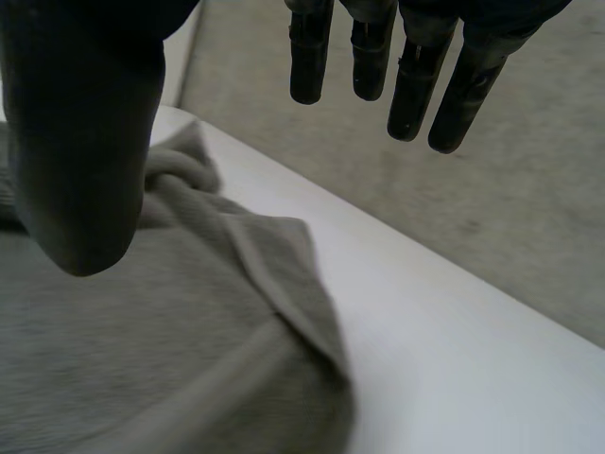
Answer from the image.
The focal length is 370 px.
Query: farther from camera: the surface at (523, 141) than the surface at (274, 41)?
Result: No.
Query: Estimate how far from the lens the surface at (283, 181) is. Measure in meters. Number only.
Result: 0.736
Query: In the actual world, the surface at (274, 41) is how far from the surface at (436, 314) (meters)? Number only.
Result: 0.654
Query: camera to the surface at (341, 62) distance pls
Measure in meters. Number only.
Result: 0.729
Query: how far between the surface at (231, 138) and the surface at (523, 141)
Measure in meters. Number only.
Result: 0.605
Query: Does the surface at (231, 138) or the surface at (436, 314) sit farther from the camera?
Result: surface at (231, 138)
